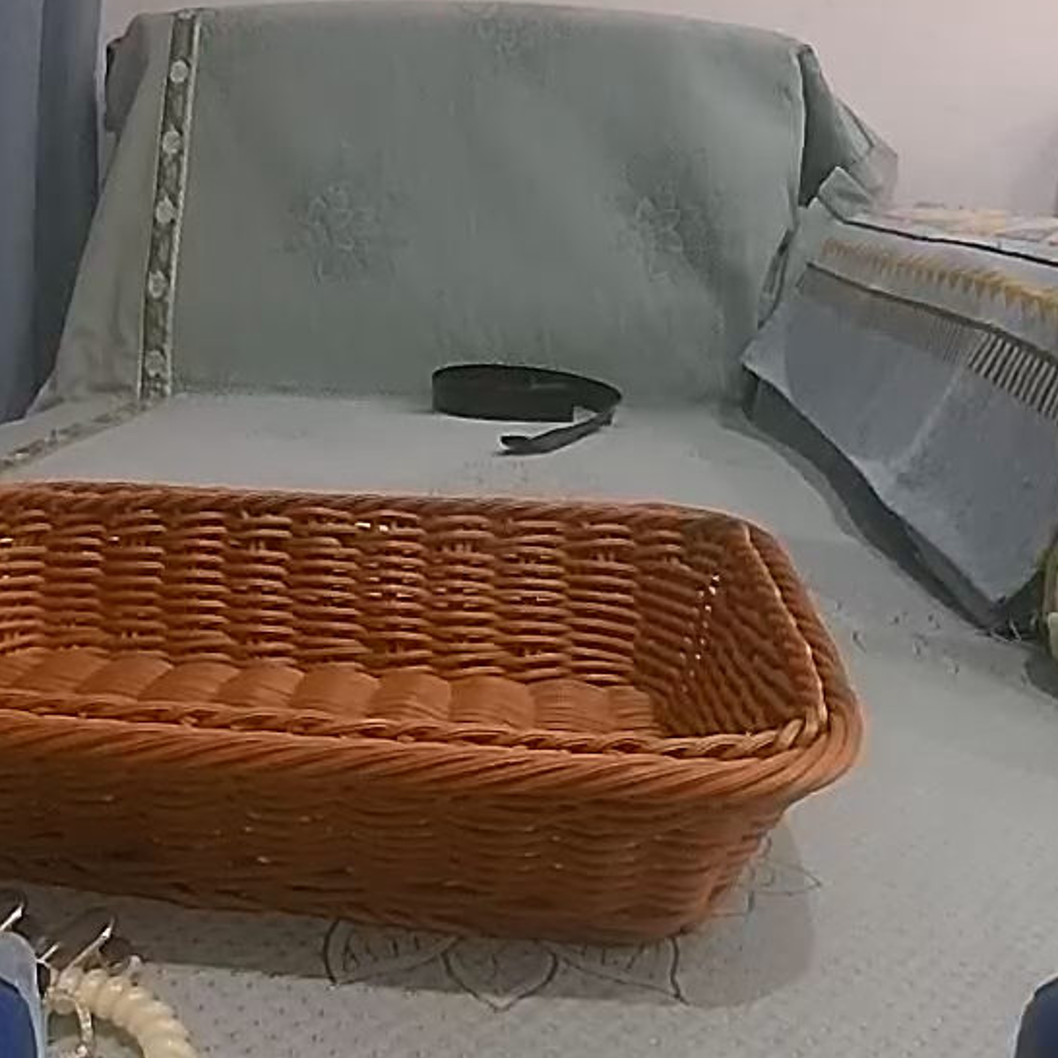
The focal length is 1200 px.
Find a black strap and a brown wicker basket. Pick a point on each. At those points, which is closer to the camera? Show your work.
Black strap: at (535, 396), depth: about 112.3 cm
Brown wicker basket: at (330, 762), depth: about 23.3 cm
Depths: 23.3 < 112.3
Closer to the camera: brown wicker basket
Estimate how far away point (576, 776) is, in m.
0.23
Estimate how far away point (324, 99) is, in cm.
118.2
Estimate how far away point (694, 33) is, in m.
1.19
